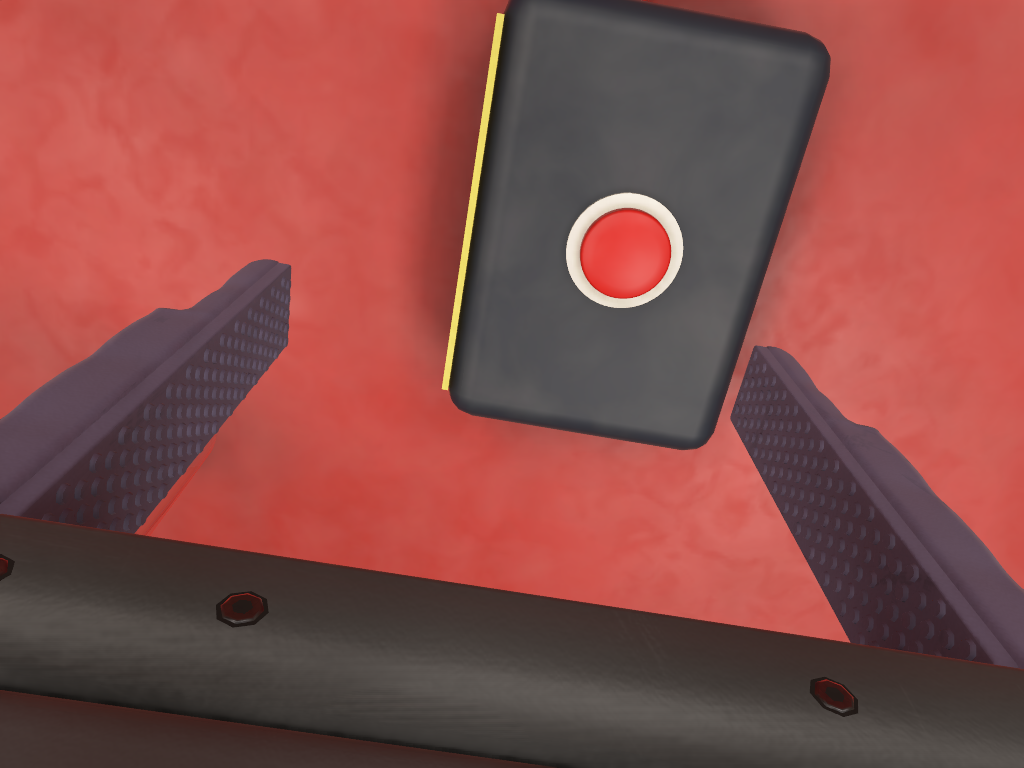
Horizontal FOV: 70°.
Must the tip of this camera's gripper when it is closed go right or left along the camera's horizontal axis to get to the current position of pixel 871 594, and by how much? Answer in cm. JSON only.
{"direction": "right", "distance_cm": 6.2}

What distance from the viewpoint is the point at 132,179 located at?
393mm

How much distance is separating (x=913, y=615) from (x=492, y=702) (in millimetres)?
85

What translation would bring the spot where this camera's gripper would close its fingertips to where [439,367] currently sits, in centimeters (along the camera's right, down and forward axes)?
(-4.5, 0.2, 22.5)

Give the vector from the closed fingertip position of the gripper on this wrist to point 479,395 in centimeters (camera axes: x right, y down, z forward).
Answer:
(-1.8, 1.7, 15.4)

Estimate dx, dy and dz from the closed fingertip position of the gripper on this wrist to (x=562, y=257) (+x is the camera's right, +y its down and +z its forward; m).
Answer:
(0.021, -0.046, 0.125)

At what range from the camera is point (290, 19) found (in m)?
0.359

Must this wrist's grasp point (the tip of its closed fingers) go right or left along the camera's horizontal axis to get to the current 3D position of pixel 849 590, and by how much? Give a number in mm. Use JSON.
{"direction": "right", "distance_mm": 61}

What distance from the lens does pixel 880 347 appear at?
1.379 feet

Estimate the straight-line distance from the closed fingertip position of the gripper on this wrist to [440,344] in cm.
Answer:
22.4

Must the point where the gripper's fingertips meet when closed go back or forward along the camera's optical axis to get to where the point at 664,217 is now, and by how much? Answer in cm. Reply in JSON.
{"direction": "forward", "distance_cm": 11.3}

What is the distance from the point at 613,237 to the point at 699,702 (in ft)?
0.876

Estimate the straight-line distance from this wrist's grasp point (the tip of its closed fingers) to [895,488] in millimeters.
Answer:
103

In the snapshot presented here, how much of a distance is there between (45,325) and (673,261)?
359mm

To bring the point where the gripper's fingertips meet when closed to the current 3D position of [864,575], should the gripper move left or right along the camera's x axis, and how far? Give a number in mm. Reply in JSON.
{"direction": "right", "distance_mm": 62}

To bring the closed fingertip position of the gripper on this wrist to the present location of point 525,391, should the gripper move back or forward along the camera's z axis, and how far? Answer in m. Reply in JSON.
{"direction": "forward", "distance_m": 0.153}

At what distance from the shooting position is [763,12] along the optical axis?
13.87 inches

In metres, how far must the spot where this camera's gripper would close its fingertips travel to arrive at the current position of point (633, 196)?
0.140

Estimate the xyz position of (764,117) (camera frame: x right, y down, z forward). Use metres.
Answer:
(0.105, -0.111, 0.306)

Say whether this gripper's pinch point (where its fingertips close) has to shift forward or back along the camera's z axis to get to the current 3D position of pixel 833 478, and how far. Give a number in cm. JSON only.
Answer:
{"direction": "back", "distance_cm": 5.7}
